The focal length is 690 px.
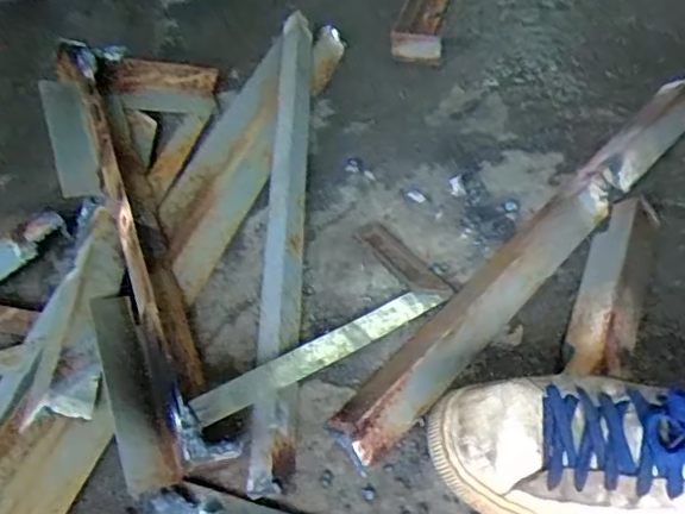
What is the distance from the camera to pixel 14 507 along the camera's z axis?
1.651ft

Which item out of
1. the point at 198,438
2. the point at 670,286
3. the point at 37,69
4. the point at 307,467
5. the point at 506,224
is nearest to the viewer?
the point at 198,438

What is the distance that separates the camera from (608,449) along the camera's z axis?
0.419 meters

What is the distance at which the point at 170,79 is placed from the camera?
815 mm

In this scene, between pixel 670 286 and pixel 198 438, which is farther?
pixel 670 286

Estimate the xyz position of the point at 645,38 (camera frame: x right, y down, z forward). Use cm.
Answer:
(37.1, -26.8, 84.6)

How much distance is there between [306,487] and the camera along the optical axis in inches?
20.49

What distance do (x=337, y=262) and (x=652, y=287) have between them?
0.283 meters

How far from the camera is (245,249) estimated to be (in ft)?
2.232

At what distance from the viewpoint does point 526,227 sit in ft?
2.148

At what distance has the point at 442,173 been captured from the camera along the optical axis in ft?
2.379

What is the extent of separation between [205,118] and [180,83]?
0.055 m

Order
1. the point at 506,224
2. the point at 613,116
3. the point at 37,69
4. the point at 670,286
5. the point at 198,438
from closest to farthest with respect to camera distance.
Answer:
the point at 198,438 < the point at 670,286 < the point at 506,224 < the point at 613,116 < the point at 37,69

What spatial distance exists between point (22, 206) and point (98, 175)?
0.152 meters

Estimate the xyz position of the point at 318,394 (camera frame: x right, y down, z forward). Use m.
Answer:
(-0.020, 0.114, 0.572)

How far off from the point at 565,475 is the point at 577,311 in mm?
208

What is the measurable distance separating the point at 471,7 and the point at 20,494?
73.9cm

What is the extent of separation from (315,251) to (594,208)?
0.272 meters

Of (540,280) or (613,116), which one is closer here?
(540,280)

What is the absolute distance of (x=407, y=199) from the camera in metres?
0.710

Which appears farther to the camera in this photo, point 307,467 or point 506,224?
point 506,224

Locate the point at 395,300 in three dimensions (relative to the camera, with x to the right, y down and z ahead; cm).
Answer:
(4.7, 3.8, 60.9)

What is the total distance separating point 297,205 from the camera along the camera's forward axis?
684 mm
